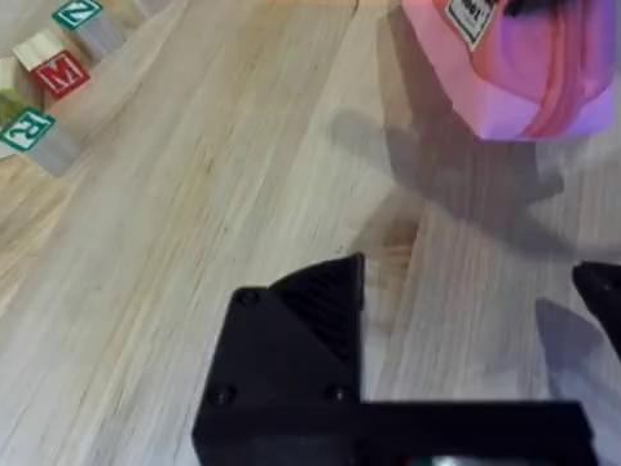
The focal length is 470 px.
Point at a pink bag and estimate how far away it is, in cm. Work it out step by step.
Pixel: (523, 65)
Endpoints: (436, 69), (613, 69)
Apparent span = 613 - 436 = 177 px
Real span ≈ 8.0 cm
Distance from the camera = focal length * real span / apparent span = 470 * 8.0 / 177 = 21.2 cm
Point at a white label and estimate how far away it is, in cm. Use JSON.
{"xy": [478, 21], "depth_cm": 20.2}
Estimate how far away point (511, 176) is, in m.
0.297
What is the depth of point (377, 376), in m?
0.253
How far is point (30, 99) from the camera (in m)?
0.337
